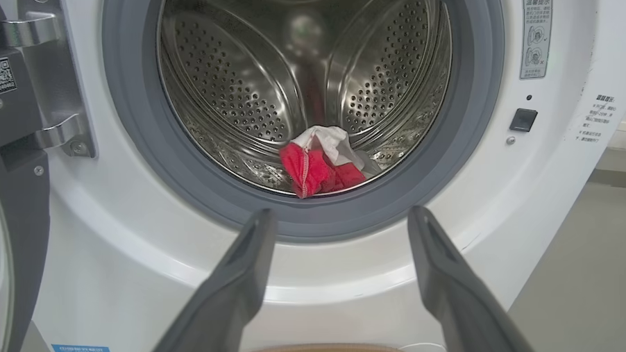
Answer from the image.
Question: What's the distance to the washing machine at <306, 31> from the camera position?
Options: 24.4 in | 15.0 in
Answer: 24.4 in

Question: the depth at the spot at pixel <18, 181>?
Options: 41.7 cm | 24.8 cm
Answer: 24.8 cm

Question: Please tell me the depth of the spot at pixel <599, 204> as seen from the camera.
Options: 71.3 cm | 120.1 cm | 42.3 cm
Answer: 120.1 cm

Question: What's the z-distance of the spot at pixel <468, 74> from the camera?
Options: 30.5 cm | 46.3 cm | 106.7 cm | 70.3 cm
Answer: 30.5 cm

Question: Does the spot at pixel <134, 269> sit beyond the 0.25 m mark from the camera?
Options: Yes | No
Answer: Yes

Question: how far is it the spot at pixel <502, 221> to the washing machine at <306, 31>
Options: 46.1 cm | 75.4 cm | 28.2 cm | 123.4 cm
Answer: 46.1 cm

